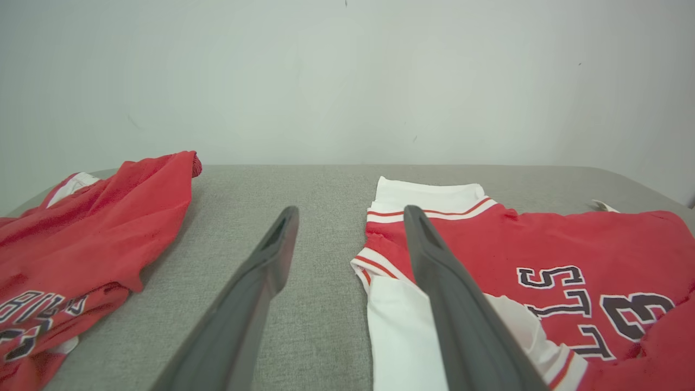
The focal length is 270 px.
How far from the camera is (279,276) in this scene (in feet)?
0.274

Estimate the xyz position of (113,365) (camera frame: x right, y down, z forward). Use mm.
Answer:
(-138, 94, 145)

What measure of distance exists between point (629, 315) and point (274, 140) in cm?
55.2

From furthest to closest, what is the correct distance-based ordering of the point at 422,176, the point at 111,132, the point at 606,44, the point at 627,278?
the point at 606,44 → the point at 111,132 → the point at 422,176 → the point at 627,278

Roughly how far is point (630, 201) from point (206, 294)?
1.923ft

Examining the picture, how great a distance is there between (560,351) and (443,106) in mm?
512

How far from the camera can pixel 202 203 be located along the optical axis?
28.2 cm

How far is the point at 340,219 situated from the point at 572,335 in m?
0.210

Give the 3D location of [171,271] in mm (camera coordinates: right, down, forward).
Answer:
(-138, 51, 201)

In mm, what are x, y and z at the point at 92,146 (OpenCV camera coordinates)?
(-479, -113, 469)

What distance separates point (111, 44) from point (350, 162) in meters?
0.466

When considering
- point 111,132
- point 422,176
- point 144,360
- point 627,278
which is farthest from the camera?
point 111,132

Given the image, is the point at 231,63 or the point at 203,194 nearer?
the point at 203,194

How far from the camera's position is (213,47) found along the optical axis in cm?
43.5

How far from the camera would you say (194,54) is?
434mm

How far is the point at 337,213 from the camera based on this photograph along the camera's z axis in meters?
0.279

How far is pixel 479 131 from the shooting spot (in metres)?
0.602

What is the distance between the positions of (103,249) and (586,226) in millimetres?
456

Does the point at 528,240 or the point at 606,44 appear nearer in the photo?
the point at 528,240

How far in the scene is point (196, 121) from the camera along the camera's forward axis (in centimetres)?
48.6

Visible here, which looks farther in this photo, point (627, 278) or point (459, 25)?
point (459, 25)

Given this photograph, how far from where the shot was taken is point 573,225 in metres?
0.283

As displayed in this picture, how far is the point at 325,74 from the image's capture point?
48.9 centimetres
